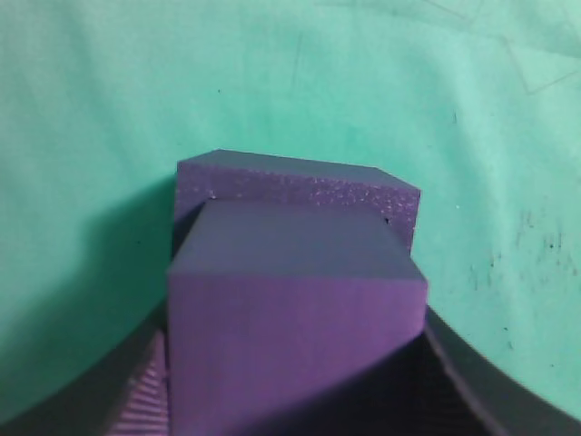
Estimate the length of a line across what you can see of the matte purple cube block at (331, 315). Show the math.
Physical span: about 5.4 cm
Edges: (169, 318), (424, 314)
Span in the image = sqrt((424 - 169)^2 + (318 - 314)^2) = 255 px
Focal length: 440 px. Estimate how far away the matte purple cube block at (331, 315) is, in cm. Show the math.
Distance = focal length * physical span / span in the image = 440 * 5.4 / 255 = 9.3 cm
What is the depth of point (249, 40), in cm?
21.9
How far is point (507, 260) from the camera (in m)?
0.234
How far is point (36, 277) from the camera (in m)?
0.239
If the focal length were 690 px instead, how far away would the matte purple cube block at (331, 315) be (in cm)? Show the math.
Distance = focal length * physical span / span in the image = 690 * 5.4 / 255 = 14.6 cm
